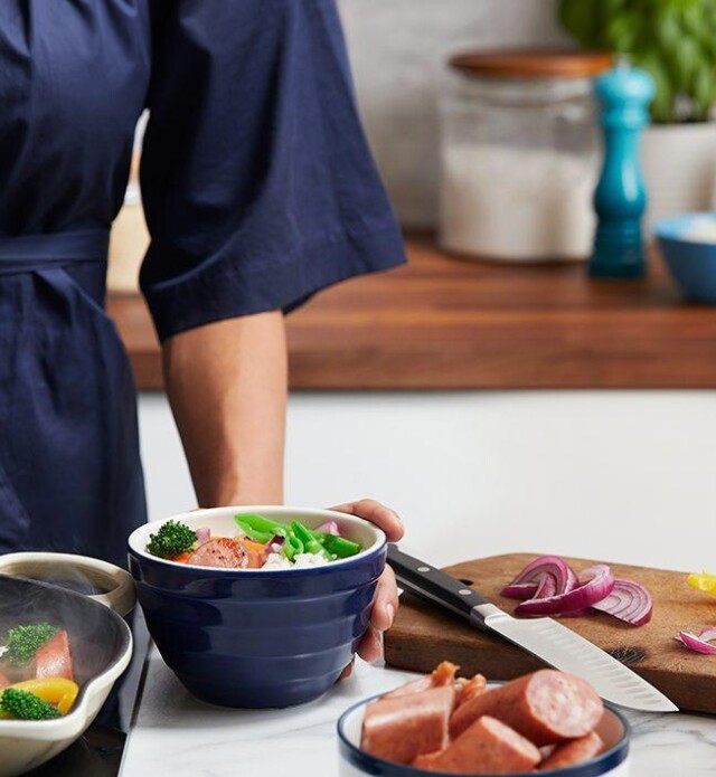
Okay, and how long is the teal pepper grinder @ (621, 174), in metres? Answer in JSON. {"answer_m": 0.2}
Give your best guess for how wide the glass storage jar @ (520, 155) is. Answer in metres. Answer in JSON. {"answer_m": 0.2}
So how far away from us is the chunk of sausage @ (537, 707) in this picture, in metres? Answer in JSON. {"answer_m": 1.1}
With the gripper opened to 0.021 metres, will the chunk of sausage @ (537, 707) fit between the fingers? Answer in JSON. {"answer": false}
i need the depth for the teal pepper grinder @ (621, 174)
Answer in metres. Answer in JSON. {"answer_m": 2.6}
Which one's further back, the glass storage jar @ (520, 155) or the kitchen knife @ (531, 634)? Answer in JSON. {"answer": "glass storage jar"}
